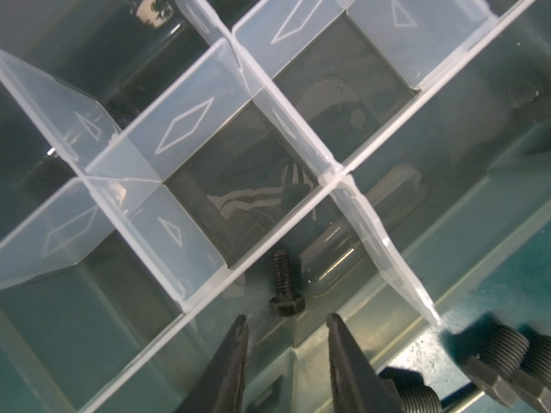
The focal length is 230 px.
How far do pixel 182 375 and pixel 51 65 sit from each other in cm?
17.1

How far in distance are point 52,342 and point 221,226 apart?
90 mm

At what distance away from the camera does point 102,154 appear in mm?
90

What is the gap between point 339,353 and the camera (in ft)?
0.248

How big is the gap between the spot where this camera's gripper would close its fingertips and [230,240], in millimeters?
62

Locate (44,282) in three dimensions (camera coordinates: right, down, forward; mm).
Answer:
(-121, 37, 129)

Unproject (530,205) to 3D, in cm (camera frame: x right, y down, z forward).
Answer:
(10.2, 0.0, 8.7)

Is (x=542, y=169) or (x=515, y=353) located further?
(x=515, y=353)

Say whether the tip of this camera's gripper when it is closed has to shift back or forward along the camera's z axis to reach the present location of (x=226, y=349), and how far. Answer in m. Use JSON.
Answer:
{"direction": "back", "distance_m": 0.020}

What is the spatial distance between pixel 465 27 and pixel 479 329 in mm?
147

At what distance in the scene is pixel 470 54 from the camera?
0.072 m

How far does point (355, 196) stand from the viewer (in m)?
0.080

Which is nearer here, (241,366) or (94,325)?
(241,366)

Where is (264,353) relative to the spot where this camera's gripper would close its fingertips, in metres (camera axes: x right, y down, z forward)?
(-0.010, 0.032, 0.043)

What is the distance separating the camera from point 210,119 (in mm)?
123

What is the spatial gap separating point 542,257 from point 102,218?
24.4 cm

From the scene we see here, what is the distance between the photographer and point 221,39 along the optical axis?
3.31 inches

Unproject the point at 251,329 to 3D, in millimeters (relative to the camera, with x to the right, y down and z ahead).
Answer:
(-14, 68, 139)

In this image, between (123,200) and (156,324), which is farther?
(156,324)

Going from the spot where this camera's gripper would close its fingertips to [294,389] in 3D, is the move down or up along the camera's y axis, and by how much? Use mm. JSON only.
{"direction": "down", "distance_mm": 31}

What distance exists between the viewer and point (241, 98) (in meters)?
0.128

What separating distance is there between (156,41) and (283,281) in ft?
0.495

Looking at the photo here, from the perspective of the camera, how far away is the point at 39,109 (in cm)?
9.5

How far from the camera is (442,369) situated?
133 millimetres

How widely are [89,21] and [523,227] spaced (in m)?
0.207
